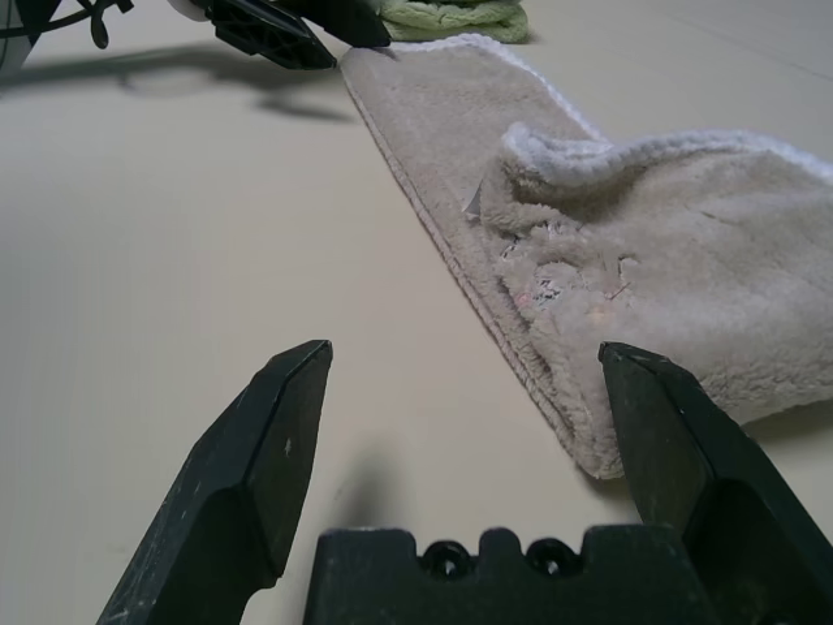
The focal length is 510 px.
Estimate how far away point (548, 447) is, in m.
0.143
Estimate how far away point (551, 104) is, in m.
0.296
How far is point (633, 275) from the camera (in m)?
0.158
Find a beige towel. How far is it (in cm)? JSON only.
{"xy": [681, 246], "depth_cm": 16.3}
